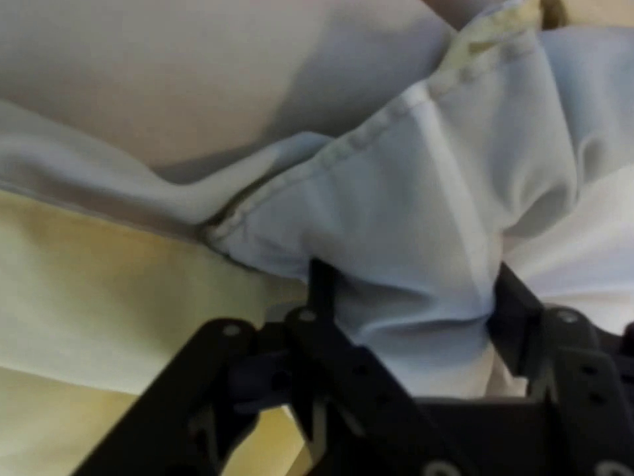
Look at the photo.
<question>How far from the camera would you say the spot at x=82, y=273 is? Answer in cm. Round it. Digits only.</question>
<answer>11</answer>
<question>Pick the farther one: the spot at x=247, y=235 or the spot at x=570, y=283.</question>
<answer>spot at x=570, y=283</answer>
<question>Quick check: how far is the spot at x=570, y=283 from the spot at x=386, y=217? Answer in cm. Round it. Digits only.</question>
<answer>9</answer>
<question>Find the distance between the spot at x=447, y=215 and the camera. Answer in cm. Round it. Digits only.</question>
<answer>13</answer>
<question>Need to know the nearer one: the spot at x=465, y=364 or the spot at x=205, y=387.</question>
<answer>spot at x=205, y=387</answer>
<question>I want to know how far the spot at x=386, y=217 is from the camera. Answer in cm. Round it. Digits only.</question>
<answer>13</answer>
